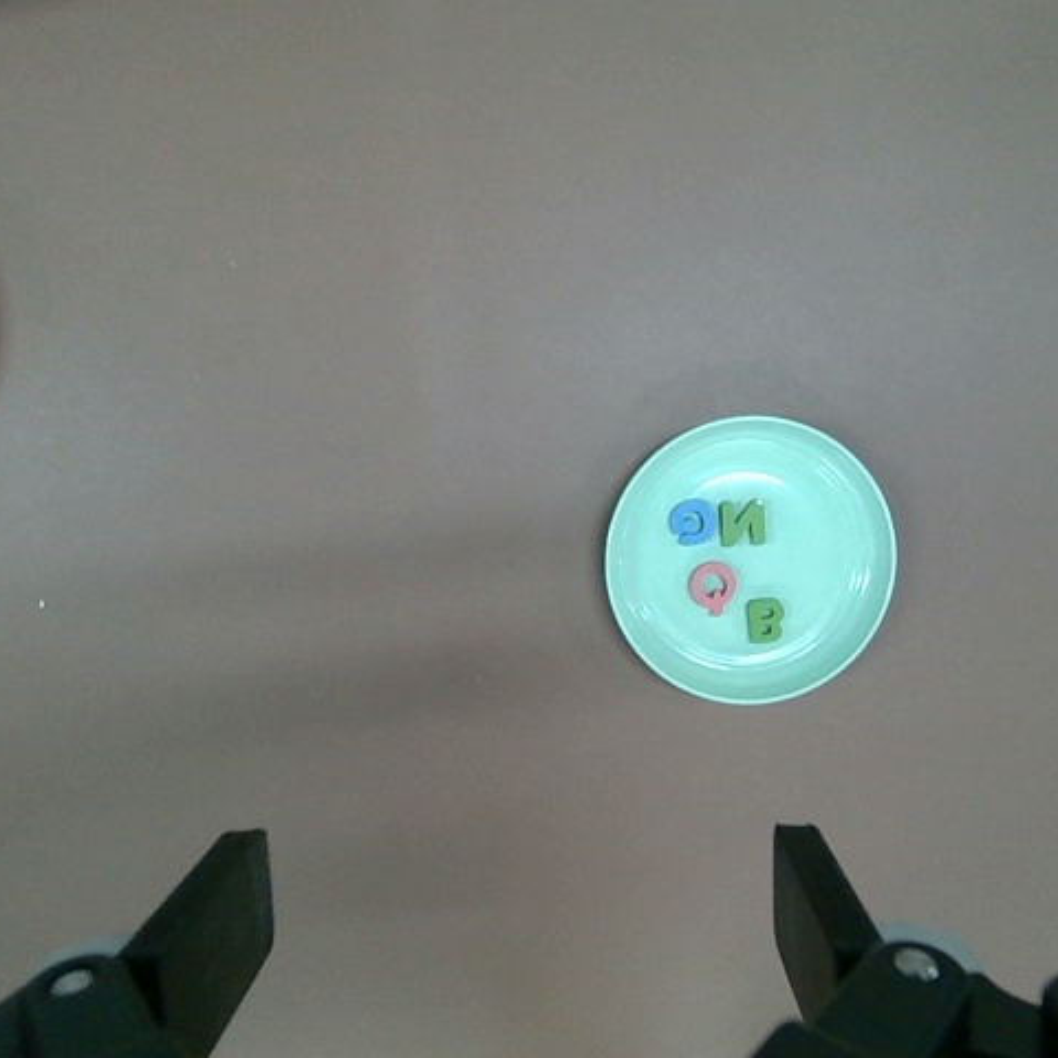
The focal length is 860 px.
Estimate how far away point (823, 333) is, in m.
0.58
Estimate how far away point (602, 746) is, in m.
0.62
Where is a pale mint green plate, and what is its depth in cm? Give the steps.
Pixel: (801, 541)
Edges: (607, 560), (895, 560)
Span in the image = 895 - 607 = 288 px
Actual span ≈ 19.6 cm
Distance = focal length × actual span / span in the image = 860 × 19.6 / 288 = 58.5 cm
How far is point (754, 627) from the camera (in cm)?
59.9
